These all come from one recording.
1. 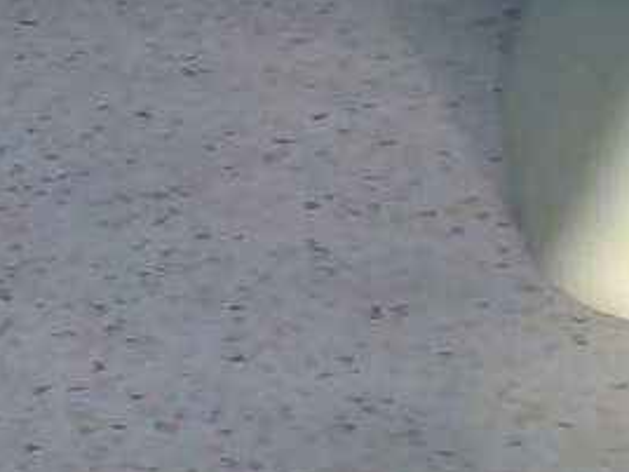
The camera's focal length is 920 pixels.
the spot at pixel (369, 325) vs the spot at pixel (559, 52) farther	the spot at pixel (559, 52)
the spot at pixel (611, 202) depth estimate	9.8 inches
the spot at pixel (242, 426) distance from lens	8.2 inches
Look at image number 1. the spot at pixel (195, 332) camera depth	8.8 inches
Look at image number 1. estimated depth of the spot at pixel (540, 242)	10.5 inches
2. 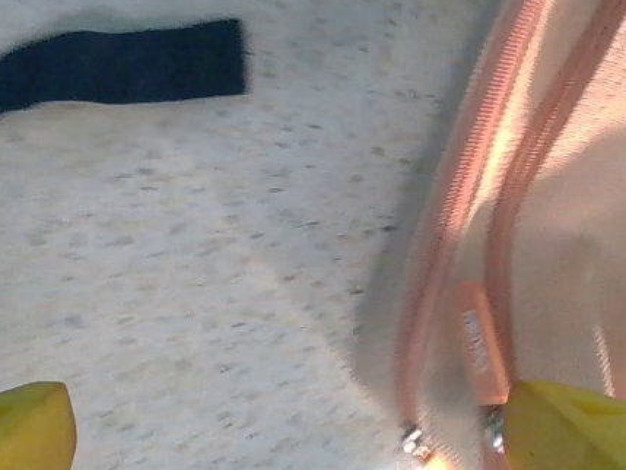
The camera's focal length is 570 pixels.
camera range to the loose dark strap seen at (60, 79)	7.3 inches
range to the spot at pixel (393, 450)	7.4 inches
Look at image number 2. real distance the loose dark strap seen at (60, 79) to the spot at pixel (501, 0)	5.7 inches
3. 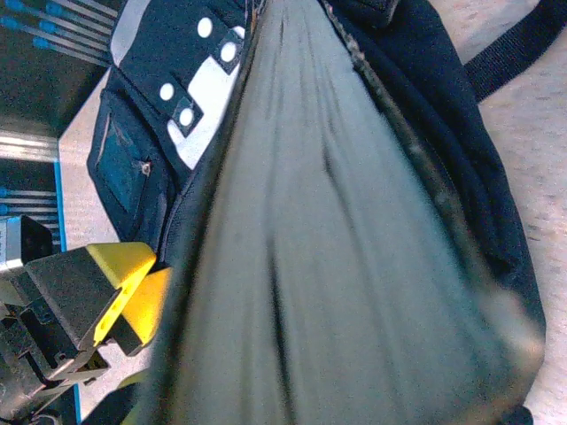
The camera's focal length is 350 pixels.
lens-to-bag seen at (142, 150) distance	13.0 inches
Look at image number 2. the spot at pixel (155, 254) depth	7.5 inches
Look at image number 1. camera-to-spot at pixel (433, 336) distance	9.4 inches
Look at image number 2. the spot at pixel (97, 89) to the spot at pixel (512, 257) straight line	5.5 inches
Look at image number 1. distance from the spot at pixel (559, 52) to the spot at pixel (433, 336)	3.8 inches
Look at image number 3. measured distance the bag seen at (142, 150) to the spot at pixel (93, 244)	5.7 inches
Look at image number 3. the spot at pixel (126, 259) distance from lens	8.6 inches
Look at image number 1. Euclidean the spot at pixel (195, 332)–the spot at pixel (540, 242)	4.0 inches
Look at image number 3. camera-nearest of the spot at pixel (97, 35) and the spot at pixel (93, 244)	the spot at pixel (93, 244)
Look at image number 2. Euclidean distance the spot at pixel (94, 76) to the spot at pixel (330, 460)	5.8 inches
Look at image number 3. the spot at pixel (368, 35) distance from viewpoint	8.2 inches
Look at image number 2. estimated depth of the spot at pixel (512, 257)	6.3 inches
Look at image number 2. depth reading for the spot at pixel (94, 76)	7.2 inches
